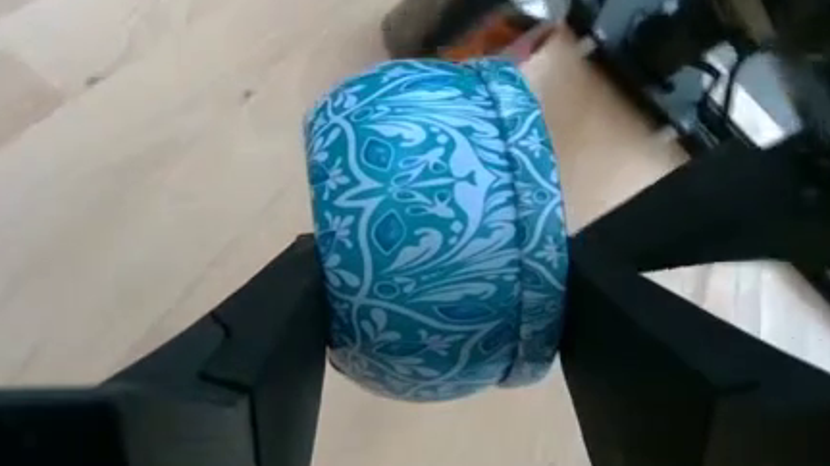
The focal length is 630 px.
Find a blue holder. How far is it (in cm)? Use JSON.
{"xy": [436, 191], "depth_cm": 9.2}
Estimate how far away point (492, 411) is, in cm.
32.7
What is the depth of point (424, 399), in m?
0.10
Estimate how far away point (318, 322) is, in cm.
8.8
